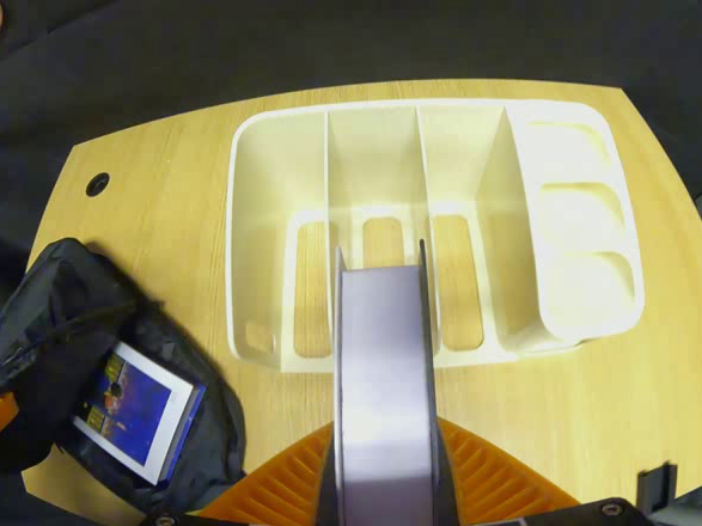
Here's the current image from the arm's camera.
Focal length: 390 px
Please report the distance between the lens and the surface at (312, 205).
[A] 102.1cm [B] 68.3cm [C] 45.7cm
C
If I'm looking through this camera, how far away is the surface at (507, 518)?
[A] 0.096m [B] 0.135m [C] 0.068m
C
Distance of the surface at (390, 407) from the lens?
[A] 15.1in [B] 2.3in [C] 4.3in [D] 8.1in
C
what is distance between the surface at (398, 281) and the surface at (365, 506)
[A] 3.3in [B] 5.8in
A
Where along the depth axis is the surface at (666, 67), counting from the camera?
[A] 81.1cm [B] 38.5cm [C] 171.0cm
B
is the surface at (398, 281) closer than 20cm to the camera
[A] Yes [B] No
A
